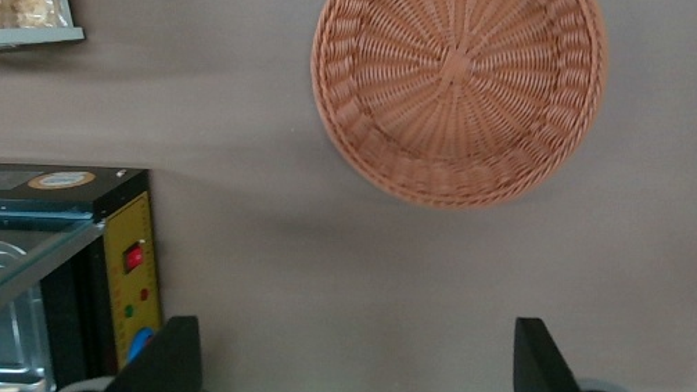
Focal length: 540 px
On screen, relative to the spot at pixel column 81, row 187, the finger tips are lower.
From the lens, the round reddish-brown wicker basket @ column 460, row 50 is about 22.6 inches away.
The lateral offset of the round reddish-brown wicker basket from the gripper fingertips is 3.1 inches to the right.
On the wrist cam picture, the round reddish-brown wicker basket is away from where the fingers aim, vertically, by 3.7 inches up.
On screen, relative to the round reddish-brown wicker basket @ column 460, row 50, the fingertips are lower.
